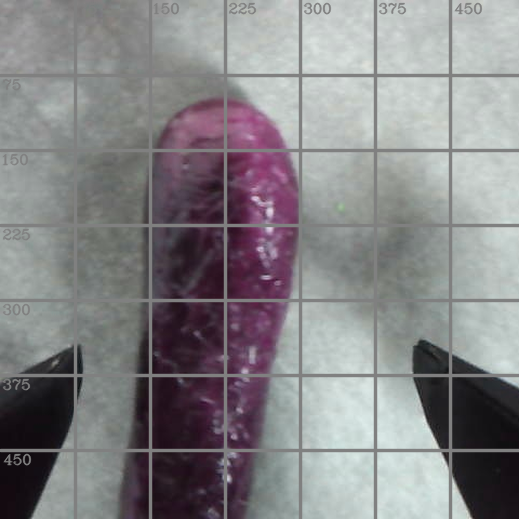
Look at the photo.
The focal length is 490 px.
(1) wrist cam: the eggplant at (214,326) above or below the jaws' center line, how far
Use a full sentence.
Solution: The up/down move of the end effector in its own frame that lines it up with the eggplant at (214,326) is 0.6 inches up.
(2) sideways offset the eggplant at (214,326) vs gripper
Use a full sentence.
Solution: With respect to the gripper tips, the lateral displacement of the eggplant at (214,326) is 0.3 inches to the left.
